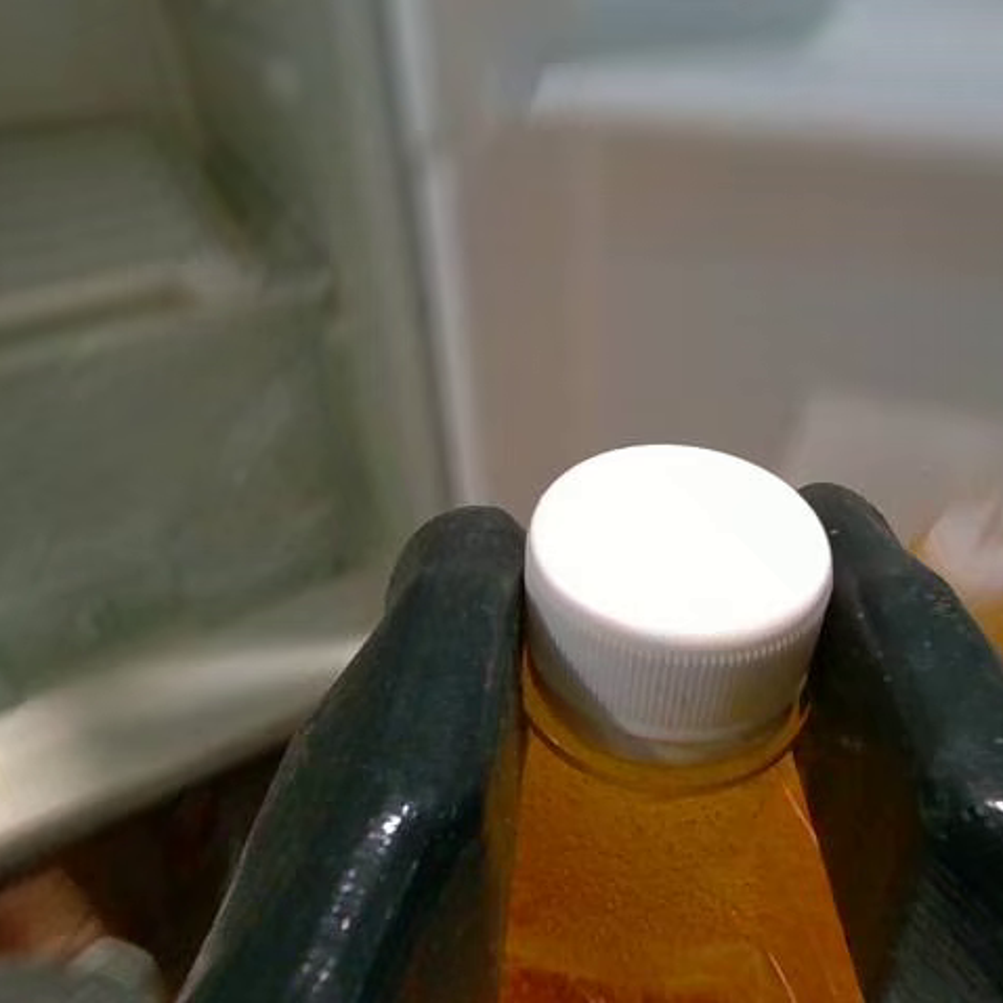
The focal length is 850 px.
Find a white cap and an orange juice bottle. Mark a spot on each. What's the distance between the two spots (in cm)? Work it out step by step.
White cap: at (678, 567), depth ≈ 7.5 cm
Orange juice bottle: at (670, 876), depth ≈ 8.7 cm
Gap in the image plane ≈ 3.3 cm
Depth gap = 8.7 - 7.5 = 1.2 cm
Total distance = sqrt(gap in the image plane^2 + depth gap^2) = sqrt(3.3^2 + 1.2^2) = 3.5 cm
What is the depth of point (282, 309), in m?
0.44
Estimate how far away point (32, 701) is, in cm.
49.3
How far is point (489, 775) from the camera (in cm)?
6.1
